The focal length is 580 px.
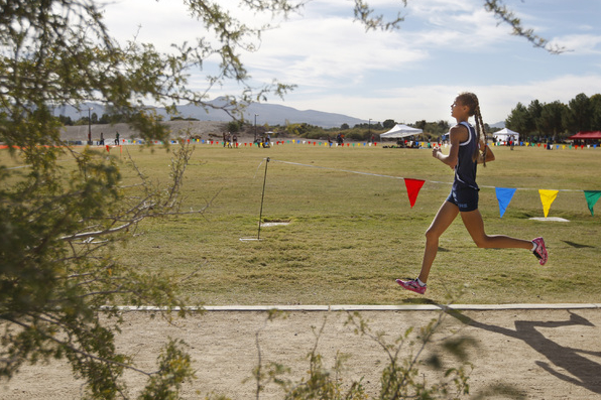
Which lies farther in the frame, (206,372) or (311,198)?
(311,198)

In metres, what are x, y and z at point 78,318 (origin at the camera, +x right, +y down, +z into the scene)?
(-0.92, 0.49, 2.39)

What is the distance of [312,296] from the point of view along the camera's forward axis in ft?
21.0

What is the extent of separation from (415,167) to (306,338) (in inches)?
1120

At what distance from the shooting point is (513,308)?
5.97 meters

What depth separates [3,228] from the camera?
1.87 meters

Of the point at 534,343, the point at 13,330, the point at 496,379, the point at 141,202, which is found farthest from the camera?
the point at 534,343

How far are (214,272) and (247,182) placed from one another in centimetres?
1438

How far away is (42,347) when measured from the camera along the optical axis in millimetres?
2527

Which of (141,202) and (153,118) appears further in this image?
(141,202)

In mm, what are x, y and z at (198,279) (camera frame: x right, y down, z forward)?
(-1244, 968, 7037)

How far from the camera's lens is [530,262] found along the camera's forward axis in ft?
27.6

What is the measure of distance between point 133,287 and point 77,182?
68cm

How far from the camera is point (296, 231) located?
36.0 feet

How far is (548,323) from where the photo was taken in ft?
18.3

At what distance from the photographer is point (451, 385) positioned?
4.23m

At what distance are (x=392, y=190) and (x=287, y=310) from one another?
14162 mm

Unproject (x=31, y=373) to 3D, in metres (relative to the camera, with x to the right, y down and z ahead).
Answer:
(-1.97, 1.27, 4.23)

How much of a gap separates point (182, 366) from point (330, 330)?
8.99 ft

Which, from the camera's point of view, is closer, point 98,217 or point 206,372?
point 98,217

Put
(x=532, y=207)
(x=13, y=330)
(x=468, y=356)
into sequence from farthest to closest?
(x=532, y=207) > (x=13, y=330) > (x=468, y=356)

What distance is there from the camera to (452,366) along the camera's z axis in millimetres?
4209

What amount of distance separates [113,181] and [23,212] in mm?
380
